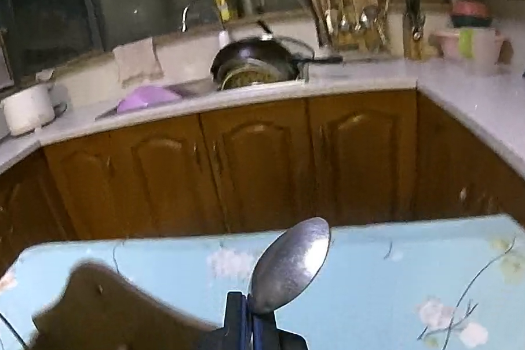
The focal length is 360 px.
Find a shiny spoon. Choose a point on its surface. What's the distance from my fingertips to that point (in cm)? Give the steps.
Where the fingertips would meet: pixel (246, 308), depth ~ 12.9 cm
Shiny spoon: pixel (292, 261), depth ~ 11.1 cm
Ahead = object depth - fingertip depth = 11.1 - 12.9 = -1.8 cm
Right of the fingertips ~ 1.4 cm
Down from the fingertips ~ -2.0 cm
Distance = sqrt(ahead**2 + right**2 + down**2) = sqrt((-1.8)**2 + 1.4**2 + (-2.0)**2) = 3.0 cm
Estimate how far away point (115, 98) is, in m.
1.701
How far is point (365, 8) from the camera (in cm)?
117.0
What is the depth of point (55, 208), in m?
1.379
